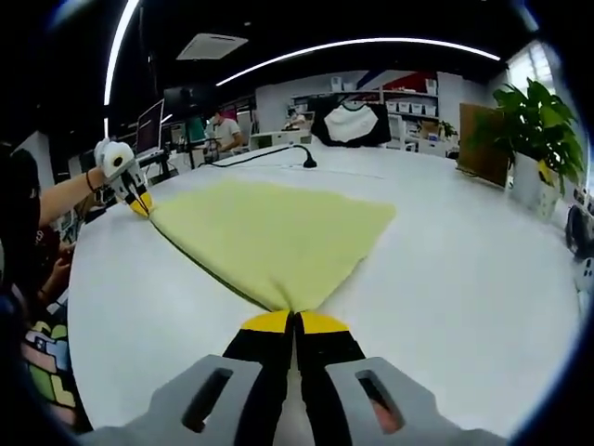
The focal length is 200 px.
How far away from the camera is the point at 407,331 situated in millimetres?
98

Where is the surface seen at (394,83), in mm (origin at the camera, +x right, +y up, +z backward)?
(2485, 3447, -3455)

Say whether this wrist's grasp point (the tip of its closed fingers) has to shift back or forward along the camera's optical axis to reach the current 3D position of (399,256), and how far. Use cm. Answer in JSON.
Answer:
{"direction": "forward", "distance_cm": 3.8}

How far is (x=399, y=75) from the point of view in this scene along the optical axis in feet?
10.756

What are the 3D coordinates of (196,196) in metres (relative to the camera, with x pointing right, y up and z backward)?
(-0.200, 0.053, -0.363)

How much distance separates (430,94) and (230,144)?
14.479ft

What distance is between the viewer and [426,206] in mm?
254

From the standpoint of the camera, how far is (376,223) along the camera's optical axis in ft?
0.728

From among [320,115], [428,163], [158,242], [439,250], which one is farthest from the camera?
[320,115]

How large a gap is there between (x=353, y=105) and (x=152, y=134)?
3.588ft

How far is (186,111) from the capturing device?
5.190 feet

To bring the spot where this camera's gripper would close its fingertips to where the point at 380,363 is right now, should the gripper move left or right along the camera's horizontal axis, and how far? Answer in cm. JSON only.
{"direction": "right", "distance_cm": 2.0}

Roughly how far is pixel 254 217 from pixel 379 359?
22.6 cm

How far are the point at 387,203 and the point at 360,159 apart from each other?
1.218ft

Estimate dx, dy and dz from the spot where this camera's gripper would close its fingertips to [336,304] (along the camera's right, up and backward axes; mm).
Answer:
(19, -3, -2)

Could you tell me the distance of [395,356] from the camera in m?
0.085

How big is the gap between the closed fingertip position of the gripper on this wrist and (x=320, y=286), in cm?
1.7

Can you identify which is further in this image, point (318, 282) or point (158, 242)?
point (158, 242)

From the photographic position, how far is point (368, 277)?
0.490 feet

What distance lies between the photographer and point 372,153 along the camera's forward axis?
0.701 meters

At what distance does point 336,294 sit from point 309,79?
6.045 metres

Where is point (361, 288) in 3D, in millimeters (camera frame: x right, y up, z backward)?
(52, -51, -140)

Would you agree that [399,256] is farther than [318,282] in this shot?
Yes

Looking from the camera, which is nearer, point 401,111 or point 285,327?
point 285,327

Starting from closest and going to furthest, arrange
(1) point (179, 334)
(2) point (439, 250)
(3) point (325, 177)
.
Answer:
1. (1) point (179, 334)
2. (2) point (439, 250)
3. (3) point (325, 177)

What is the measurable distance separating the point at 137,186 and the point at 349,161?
57.4 cm

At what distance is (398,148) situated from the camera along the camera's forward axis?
6.165ft
